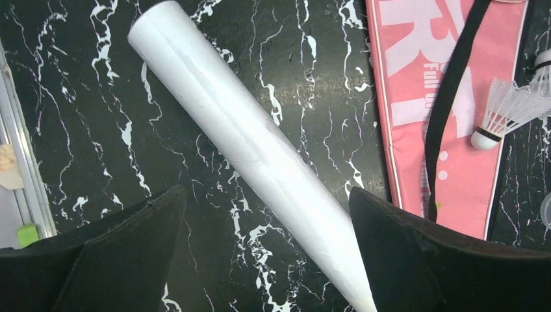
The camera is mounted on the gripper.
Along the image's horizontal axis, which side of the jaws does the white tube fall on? left
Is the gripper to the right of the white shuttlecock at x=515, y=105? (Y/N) N
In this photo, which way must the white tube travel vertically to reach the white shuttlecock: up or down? down
